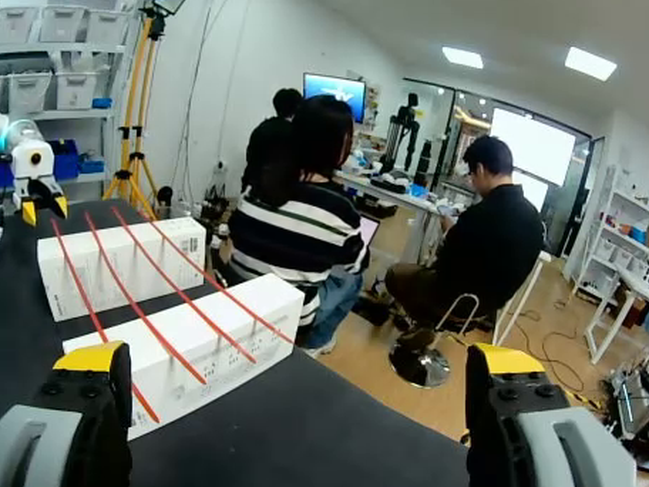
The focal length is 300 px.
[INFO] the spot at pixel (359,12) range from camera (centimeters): 305.2
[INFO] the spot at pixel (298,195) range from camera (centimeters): 80.5
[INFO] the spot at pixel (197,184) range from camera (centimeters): 279.7
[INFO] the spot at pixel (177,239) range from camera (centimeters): 42.8
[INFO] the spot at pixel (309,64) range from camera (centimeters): 328.9
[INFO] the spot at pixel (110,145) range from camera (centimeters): 171.0
